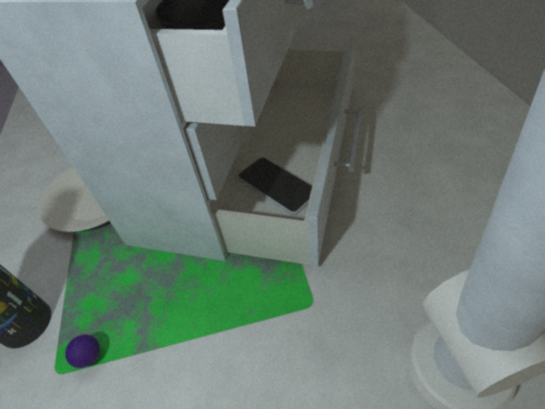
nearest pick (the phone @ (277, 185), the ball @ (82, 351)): The ball
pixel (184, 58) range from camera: 360 mm
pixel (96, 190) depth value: 547 mm
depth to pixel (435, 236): 608 mm
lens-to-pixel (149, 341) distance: 538 mm
